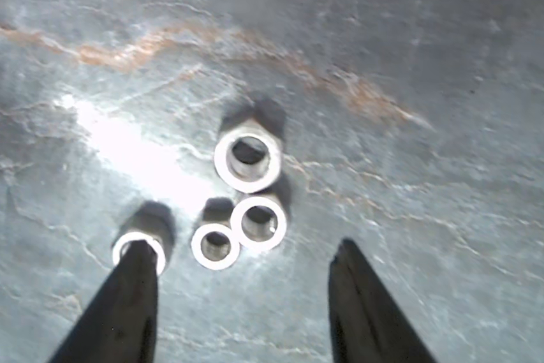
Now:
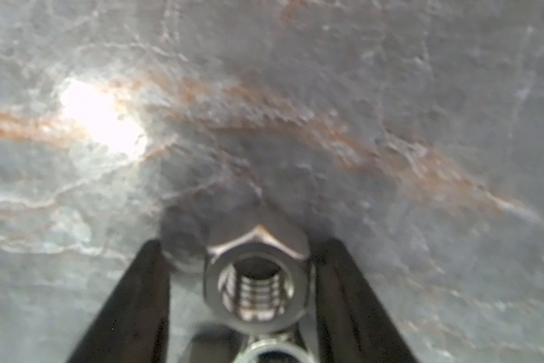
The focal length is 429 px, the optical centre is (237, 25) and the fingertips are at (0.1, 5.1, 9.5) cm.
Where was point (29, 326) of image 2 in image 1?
[92, 199]
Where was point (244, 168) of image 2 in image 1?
[243, 87]
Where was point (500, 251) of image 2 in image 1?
[406, 148]
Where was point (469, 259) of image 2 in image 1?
[386, 153]
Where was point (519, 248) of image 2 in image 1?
[418, 146]
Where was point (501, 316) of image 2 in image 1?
[408, 195]
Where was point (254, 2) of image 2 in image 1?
out of view
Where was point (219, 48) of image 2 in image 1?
[230, 7]
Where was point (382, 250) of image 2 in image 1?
[331, 146]
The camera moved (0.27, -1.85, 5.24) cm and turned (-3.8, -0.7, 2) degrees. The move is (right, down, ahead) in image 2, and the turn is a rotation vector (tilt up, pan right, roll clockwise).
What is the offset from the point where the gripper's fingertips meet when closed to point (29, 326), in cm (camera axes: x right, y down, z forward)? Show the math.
In image 1: (92, 199)
Lens distortion: small
Without the rotation = (92, 199) rotated by (3.8, 0.7, -2) degrees = (107, 171)
Parallax in y = 171 − 326 = -155 px
Pixels from centre = 171 − 25 = 146 px
Depth = (focal length × move down − pixels from centre × move ahead) ÷ parallax = (429 × (-1.85) − 146 × 5.24) ÷ (-155) = (-793.65 − 765.04) ÷ (-155) = -1558.69 ÷ (-155) = 10.1 cm
Right of the camera ≈ -4.9 cm
Down from the camera ≈ 6.6 cm
From the fingertips = (right, down, depth) − fingertips = (-4.9, 6.6, 10.1) − (0.1, 5.1, 9.5) = (-5.0, 1.5, 0.6) cm
Between the fingers? maybe
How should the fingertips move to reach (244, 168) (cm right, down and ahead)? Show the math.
In image 1: (243, 87)
Lens distortion: small
Without the rotation = (243, 87) rotated by (3.8, 0.7, -2) degrees = (250, 58)
Parallax in y = 58 − 168 = -110 px
Pixels from centre = 58 − 25 = 33 px
Depth = (focal length × move down − pixels from centre × move ahead) ÷ parallax = (429 × (-1.85) − 33 × 5.24) ÷ (-110) = (-793.65 − 172.92) ÷ (-110) = -966.57 ÷ (-110) = 8.8 cm
Right of the camera ≈ 0.2 cm
Down from the camera ≈ 2.7 cm
From the fingertips = (right, down, depth) − fingertips = (0.2, 2.7, 8.8) − (0.1, 5.1, 9.5) = (0.1, -2.4, -0.7) cm
Between the fingers? no
